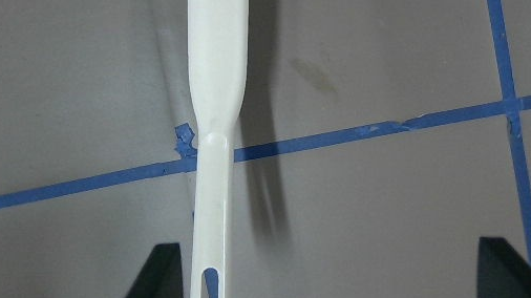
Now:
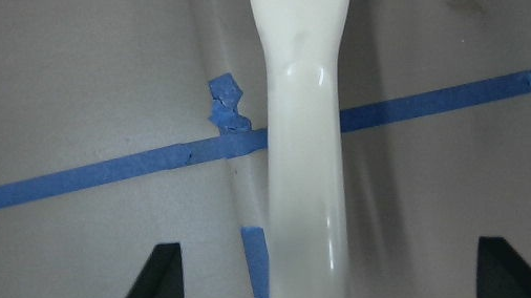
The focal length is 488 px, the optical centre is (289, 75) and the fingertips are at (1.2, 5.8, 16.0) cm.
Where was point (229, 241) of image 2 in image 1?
[186, 220]
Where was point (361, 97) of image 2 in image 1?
[263, 139]
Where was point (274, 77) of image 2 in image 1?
[200, 139]
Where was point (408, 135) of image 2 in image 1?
[291, 162]
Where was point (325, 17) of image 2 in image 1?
[228, 109]
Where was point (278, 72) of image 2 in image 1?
[202, 137]
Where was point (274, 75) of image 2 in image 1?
[200, 138]
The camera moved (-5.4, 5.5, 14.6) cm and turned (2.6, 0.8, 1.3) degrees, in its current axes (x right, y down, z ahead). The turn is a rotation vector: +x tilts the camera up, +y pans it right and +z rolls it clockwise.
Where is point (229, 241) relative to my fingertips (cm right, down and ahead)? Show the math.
In image 1: (186, 220)
Lens distortion: small
With the camera's turn undone = (186, 220) rotated by (-2.6, -0.8, -1.3) degrees = (181, 247)
Shift in x = 181 - 229 = -48 px
Pixels from centre = 181 - 289 = -108 px
Depth = (focal length × move right - pixels from centre × move ahead) / shift = (488 × (-5.4) - (-108) × 14.6) / (-48) = (-2635.2 - (-1576.8)) / (-48) = -1058.4 / (-48) = 22.1 cm
Right of the camera = (x - centre x) × depth / focal length = (229 - 289) × 22.1 / 488 = -2.7 cm
Down from the camera = (y - centre y) × depth / focal length = (241 - 75) × 22.1 / 488 = 7.5 cm
From the fingertips = (right, down, depth) - fingertips = (-2.7, 7.5, 22.1) - (1.2, 5.8, 16.0) = (-3.9, 1.7, 6.1) cm
Between the fingers? no
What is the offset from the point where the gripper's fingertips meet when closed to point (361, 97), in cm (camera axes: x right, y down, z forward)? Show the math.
In image 1: (263, 139)
Lens distortion: small
With the camera's turn undone = (263, 139) rotated by (-2.6, -0.8, -1.3) degrees = (258, 162)
Shift in x = 258 - 361 = -103 px
Pixels from centre = 258 - 289 = -31 px
Depth = (focal length × move right - pixels from centre × move ahead) / shift = (488 × (-5.4) - (-31) × 14.6) / (-103) = (-2635.2 - (-452.6)) / (-103) = -2182.6 / (-103) = 21.2 cm
Right of the camera = (x - centre x) × depth / focal length = (361 - 289) × 21.2 / 488 = 3.1 cm
Down from the camera = (y - centre y) × depth / focal length = (97 - 75) × 21.2 / 488 = 1.0 cm
From the fingertips = (right, down, depth) - fingertips = (3.1, 1.0, 21.2) - (1.2, 5.8, 16.0) = (1.9, -4.8, 5.2) cm
Between the fingers? no
